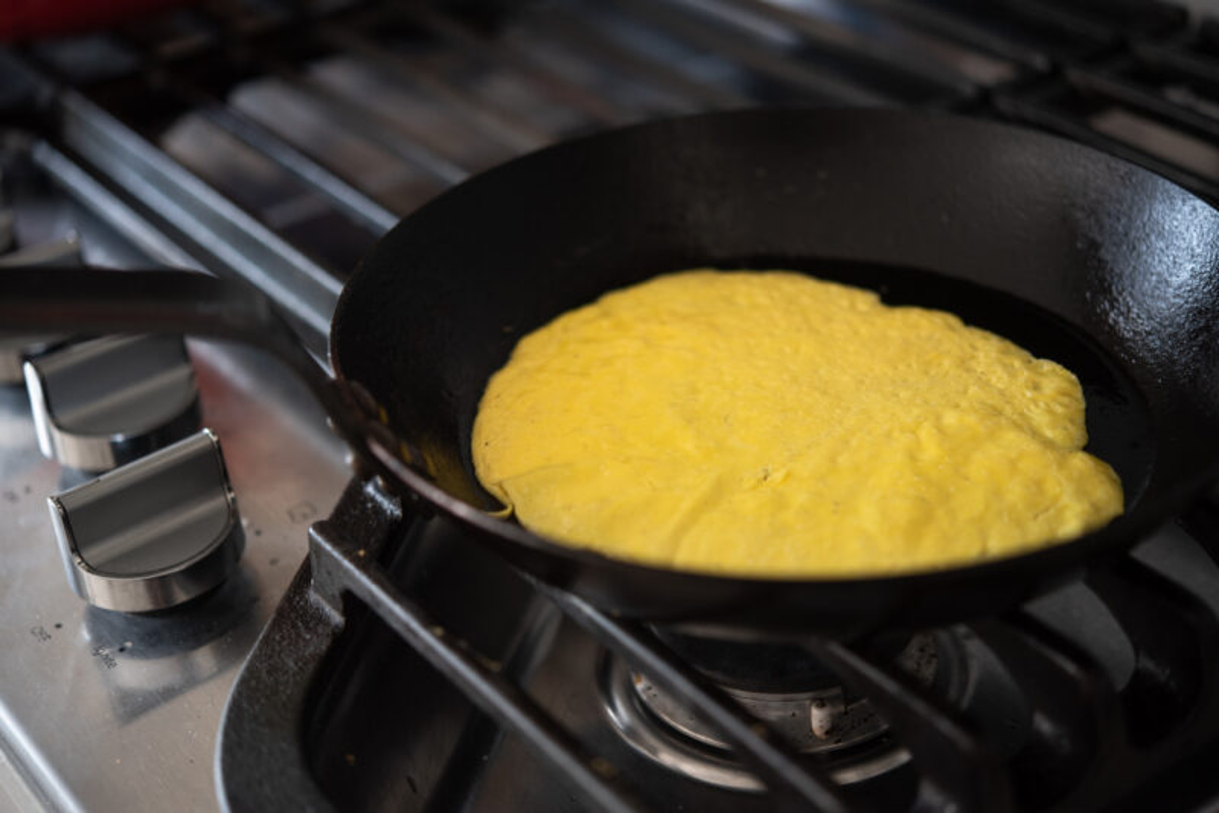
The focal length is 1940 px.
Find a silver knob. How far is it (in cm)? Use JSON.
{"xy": [151, 529], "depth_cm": 53.3}
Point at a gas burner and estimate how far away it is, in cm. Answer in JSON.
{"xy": [783, 711], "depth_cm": 50.4}
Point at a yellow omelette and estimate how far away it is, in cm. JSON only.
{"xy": [788, 434], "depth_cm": 53.9}
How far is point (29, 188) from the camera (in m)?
0.732
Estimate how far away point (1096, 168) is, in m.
0.592
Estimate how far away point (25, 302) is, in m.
0.440
